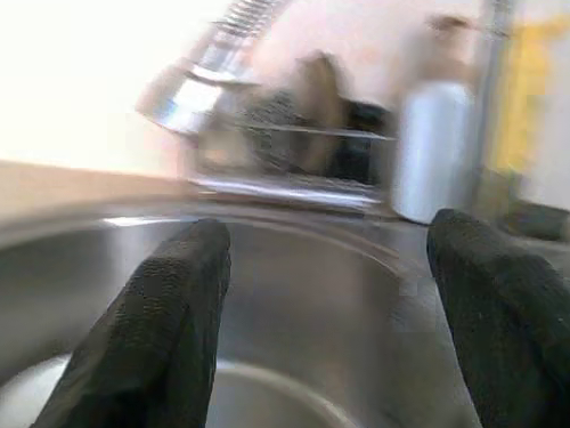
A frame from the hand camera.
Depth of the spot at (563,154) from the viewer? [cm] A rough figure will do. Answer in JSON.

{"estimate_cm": 44}

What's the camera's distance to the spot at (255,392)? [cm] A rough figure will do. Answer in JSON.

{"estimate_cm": 45}

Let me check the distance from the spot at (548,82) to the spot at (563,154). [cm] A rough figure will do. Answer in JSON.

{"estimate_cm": 7}

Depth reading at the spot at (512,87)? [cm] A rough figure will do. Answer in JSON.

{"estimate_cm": 40}

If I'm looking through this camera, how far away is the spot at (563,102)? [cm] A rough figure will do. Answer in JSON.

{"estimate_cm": 43}

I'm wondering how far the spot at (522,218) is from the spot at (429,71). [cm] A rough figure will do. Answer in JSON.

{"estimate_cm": 17}

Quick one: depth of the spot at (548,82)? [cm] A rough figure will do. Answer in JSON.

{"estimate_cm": 43}

